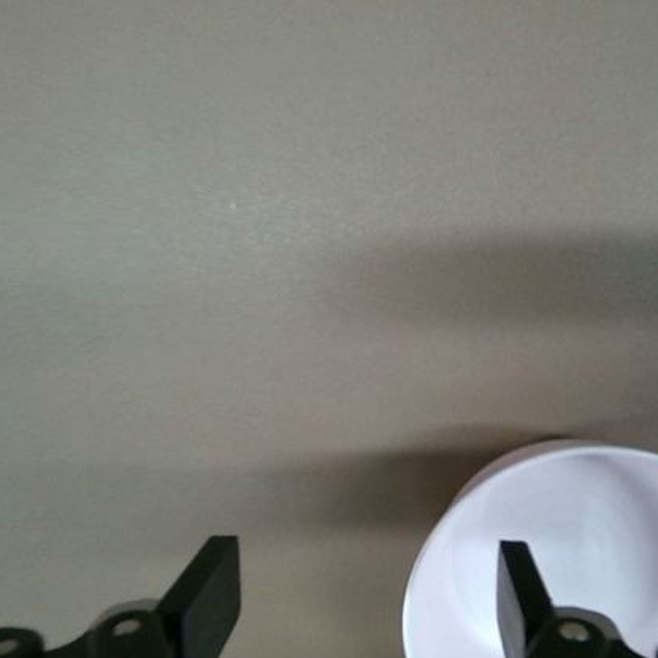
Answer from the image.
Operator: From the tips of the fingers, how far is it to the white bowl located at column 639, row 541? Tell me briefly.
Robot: Estimated at 116 millimeters.
